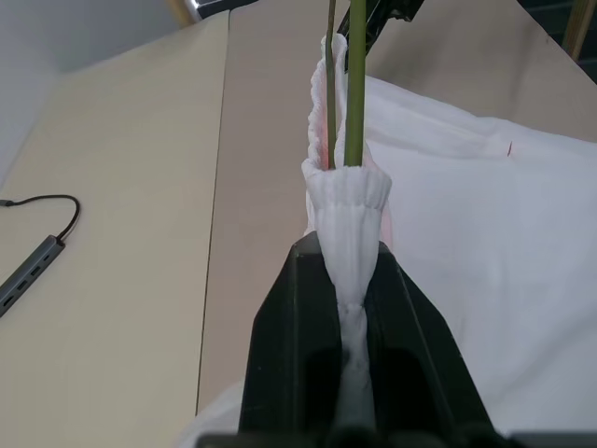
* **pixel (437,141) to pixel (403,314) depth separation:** 25.5 centimetres
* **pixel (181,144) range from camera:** 47.4 centimetres
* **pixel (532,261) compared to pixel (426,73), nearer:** pixel (532,261)
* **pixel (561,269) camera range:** 23.7 centimetres
